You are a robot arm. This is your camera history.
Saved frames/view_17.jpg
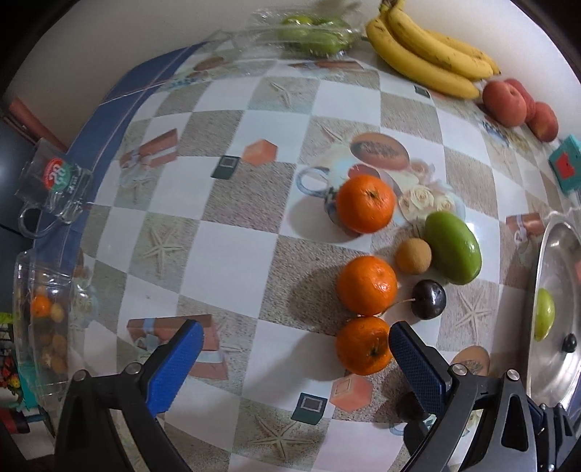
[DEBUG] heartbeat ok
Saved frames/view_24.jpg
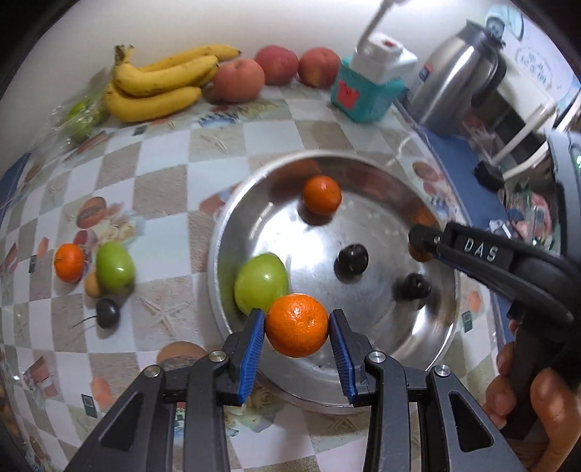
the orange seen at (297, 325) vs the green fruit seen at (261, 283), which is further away Looks like the green fruit.
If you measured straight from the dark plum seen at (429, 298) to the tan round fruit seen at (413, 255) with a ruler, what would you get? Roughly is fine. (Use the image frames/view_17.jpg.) Somewhere around 1 inch.
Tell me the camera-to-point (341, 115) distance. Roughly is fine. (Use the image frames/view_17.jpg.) It's 7 inches away.
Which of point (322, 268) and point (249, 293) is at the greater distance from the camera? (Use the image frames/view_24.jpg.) It's point (322, 268).
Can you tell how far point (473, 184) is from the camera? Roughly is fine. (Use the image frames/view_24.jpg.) It's about 12 inches away.
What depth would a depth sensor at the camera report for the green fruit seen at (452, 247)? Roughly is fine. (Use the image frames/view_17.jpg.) I'd estimate 5 inches.
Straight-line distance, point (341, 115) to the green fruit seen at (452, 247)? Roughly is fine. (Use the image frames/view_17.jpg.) Best guess: 6 inches.
